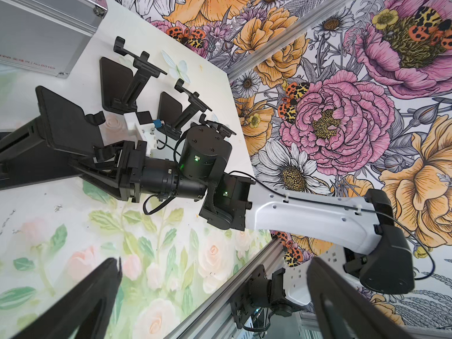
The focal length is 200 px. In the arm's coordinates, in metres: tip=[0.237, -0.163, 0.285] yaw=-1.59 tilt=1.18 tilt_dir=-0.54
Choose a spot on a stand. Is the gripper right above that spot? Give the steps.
Stand: pixel (117, 97)
Where the gripper would land: (49, 265)
Error right in the image ≈ 0.029 m
Error up in the image ≈ 0.290 m
Image right, in the arm's axes = (cos(yaw), sin(yaw)) = (cos(-1.59), sin(-1.59)) = (-0.019, -1.000)
Image up, in the arm's axes = (-sin(yaw), cos(yaw)) = (1.000, -0.019)
Move = error right × image right + error up × image up = 0.029 × (-0.019, -1.000) + 0.290 × (1.000, -0.019) = (0.289, -0.035) m
New position = tip + move = (0.237, -0.163) + (0.289, -0.035) = (0.526, -0.198) m
Length of the move = √(0.289² + (-0.035)²) = 0.291 m
Lined up (within 0.02 m)? 0.291 ≥ 0.02, so no
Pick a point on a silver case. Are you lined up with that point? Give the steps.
Silver case: pixel (35, 27)
Where the gripper would land: (49, 265)
Error right in the image ≈ -0.109 m
Error up in the image ≈ 0.252 m
Image right, in the arm's axes = (cos(yaw), sin(yaw)) = (cos(-1.59), sin(-1.59)) = (-0.019, -1.000)
Image up, in the arm's axes = (-sin(yaw), cos(yaw)) = (1.000, -0.019)
Move = error right × image right + error up × image up = -0.109 × (-0.019, -1.000) + 0.252 × (1.000, -0.019) = (0.254, 0.104) m
New position = tip + move = (0.237, -0.163) + (0.254, 0.104) = (0.491, -0.059) m
Length of the move = √(0.254² + 0.104²) = 0.274 m
Lined up (within 0.02 m)? 0.274 ≥ 0.02, so no
